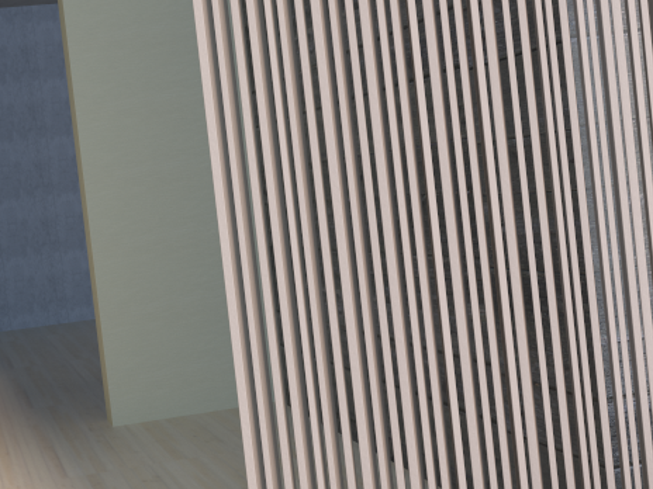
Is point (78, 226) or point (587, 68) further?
point (78, 226)

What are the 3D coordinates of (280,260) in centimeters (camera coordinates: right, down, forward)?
(-8, 3, 217)

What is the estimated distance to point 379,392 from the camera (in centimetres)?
225

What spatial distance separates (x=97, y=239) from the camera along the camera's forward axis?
5.58 meters

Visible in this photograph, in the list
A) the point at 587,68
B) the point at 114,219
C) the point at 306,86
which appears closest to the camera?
the point at 306,86

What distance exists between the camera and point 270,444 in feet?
7.19

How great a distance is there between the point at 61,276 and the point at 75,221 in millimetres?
493

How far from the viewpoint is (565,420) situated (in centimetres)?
235

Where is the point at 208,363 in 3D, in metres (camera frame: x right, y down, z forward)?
(-0.55, 0.55, 5.75)

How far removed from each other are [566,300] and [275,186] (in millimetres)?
590

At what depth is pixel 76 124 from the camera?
219 inches

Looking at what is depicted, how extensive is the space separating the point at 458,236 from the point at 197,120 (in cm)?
356

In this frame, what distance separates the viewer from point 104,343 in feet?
18.4

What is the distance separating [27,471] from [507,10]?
3.25 meters

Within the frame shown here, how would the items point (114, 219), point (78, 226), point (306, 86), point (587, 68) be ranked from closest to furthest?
point (306, 86) < point (587, 68) < point (114, 219) < point (78, 226)

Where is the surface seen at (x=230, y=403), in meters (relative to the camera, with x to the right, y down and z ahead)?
(-0.45, 0.74, 5.79)

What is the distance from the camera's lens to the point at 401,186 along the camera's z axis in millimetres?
2238

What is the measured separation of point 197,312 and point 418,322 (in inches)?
139

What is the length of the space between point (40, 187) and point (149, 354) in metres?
5.33

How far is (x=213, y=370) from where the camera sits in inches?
227

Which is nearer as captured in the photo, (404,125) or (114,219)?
(404,125)

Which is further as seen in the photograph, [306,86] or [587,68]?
[587,68]

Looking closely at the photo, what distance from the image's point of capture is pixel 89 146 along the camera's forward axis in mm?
5565
